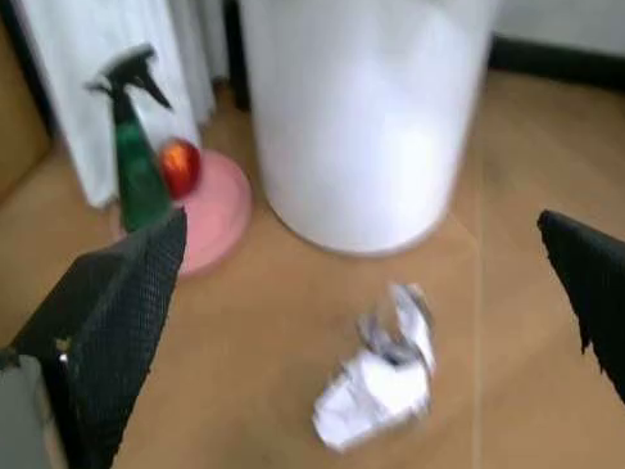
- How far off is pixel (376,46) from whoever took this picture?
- 45.1 cm
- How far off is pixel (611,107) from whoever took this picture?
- 84.5 cm
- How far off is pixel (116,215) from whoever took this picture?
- 69.6 cm
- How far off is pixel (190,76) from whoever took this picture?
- 74.6 cm
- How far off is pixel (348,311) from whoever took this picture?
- 59.0 cm
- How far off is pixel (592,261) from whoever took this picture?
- 9.8 cm
